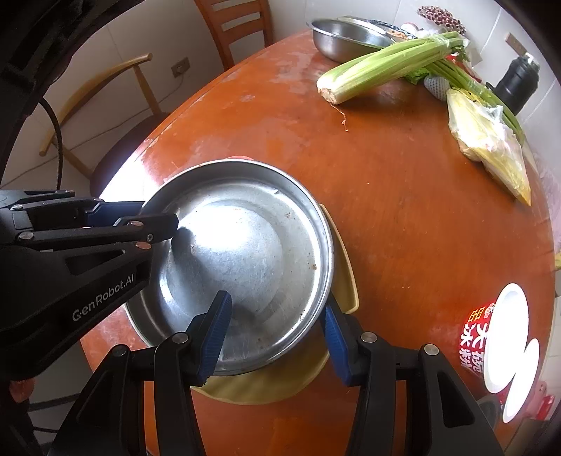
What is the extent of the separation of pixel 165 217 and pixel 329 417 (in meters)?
0.196

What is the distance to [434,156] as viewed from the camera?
0.210 m

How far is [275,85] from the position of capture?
24.3 cm

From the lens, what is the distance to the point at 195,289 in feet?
0.437

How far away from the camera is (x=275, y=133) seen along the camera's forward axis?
0.694 feet

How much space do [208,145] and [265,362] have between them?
208mm

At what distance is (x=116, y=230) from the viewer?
0.078 metres

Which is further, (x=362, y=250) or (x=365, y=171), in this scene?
(x=365, y=171)

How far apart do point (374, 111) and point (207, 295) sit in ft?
0.947

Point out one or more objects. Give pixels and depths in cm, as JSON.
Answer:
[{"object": "round steel plate", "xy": [245, 253], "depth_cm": 13.5}, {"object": "yellow plate", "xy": [274, 389], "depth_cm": 10.5}]

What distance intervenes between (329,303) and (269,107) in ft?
0.761

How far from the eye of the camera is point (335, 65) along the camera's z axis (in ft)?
0.887

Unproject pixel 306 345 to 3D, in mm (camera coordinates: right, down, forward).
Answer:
(17, 61, 115)

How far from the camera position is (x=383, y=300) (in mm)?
159

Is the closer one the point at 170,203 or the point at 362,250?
the point at 170,203

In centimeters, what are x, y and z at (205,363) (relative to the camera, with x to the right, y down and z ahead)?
(-2.6, 4.5, 6.7)

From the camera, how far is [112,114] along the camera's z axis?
1.800 ft

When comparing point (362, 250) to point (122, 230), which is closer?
point (122, 230)
